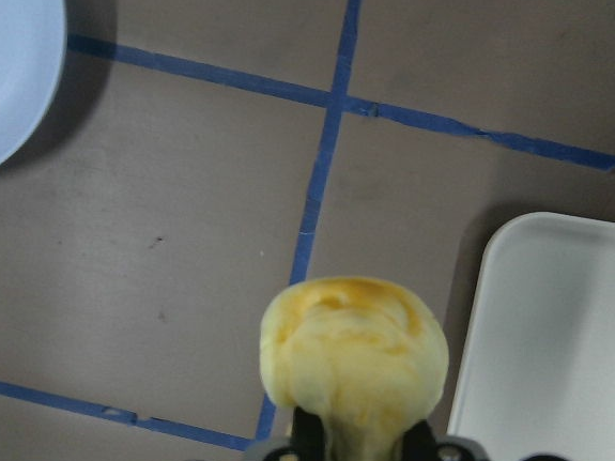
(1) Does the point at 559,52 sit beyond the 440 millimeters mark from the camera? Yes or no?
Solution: No
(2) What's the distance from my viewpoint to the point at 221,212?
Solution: About 323 millimeters
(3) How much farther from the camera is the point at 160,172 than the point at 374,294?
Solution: About 177 millimeters
